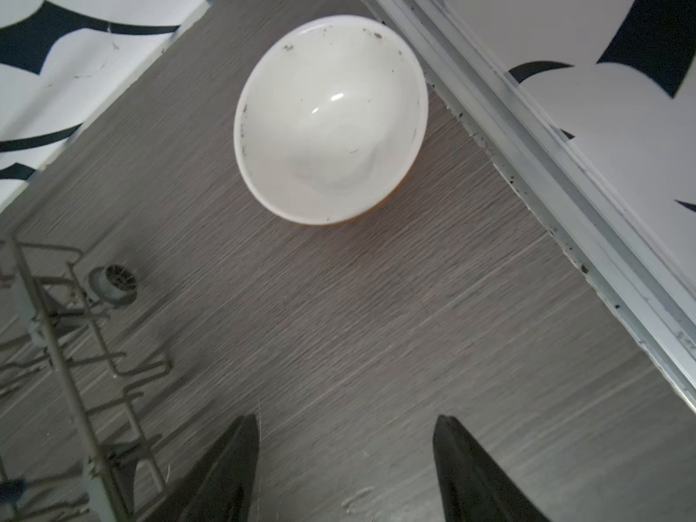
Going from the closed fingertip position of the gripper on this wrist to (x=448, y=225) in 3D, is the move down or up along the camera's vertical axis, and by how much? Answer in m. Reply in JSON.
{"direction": "up", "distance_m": 0.075}

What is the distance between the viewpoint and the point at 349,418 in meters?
0.207

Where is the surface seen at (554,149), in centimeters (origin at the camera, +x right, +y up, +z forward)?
(16.0, 8.0, 22.5)

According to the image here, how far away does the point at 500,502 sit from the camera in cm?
6.0

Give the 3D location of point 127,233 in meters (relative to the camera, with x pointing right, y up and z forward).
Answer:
(-0.205, 0.023, 0.275)

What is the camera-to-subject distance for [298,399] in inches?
8.54

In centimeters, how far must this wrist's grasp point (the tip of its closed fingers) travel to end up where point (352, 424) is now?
12.4

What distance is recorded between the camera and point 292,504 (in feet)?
0.684

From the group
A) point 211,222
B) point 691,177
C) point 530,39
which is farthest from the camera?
point 211,222

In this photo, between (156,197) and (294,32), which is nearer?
(294,32)

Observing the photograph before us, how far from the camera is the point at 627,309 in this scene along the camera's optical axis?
7.51 inches

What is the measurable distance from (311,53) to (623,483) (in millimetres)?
312

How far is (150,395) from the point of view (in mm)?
247

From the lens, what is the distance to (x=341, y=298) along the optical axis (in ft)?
0.721

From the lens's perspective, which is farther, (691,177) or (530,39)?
(530,39)

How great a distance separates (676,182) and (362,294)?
0.201 metres

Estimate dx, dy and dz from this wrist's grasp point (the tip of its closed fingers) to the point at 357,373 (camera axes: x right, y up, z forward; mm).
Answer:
(5, -24, 114)

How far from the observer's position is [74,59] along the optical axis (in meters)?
0.280

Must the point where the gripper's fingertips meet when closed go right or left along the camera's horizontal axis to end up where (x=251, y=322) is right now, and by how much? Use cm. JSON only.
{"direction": "left", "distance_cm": 7.9}

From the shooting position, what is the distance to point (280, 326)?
22.8 centimetres

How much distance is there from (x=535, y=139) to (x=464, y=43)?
0.336ft

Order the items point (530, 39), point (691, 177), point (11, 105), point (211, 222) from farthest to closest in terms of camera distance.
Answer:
point (11, 105)
point (211, 222)
point (530, 39)
point (691, 177)

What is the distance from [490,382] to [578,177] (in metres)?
0.158

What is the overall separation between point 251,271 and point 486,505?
21.2 cm

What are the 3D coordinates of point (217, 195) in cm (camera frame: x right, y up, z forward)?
(-11.4, 5.3, 25.7)

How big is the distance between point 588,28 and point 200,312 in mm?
315
